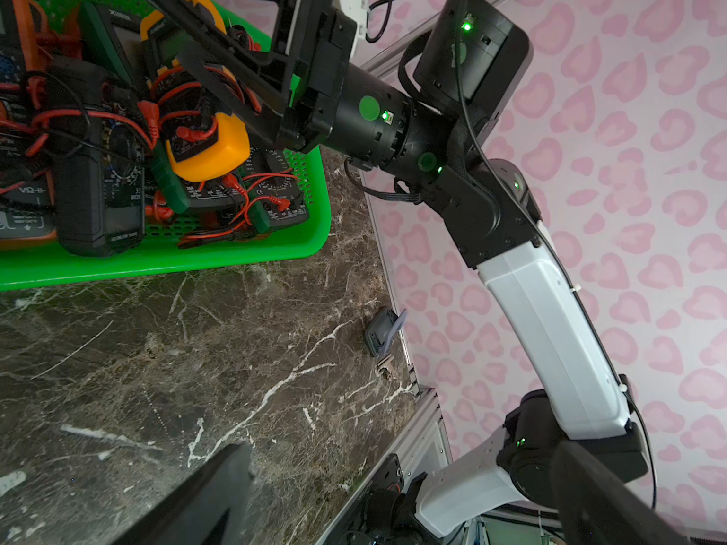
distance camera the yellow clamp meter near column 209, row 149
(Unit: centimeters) 26.1 cm
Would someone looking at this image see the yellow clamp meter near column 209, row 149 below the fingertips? no
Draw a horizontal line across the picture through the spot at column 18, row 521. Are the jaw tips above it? yes
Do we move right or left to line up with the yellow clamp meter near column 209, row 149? left
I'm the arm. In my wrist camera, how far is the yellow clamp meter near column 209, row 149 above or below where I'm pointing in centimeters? up 6.0 cm
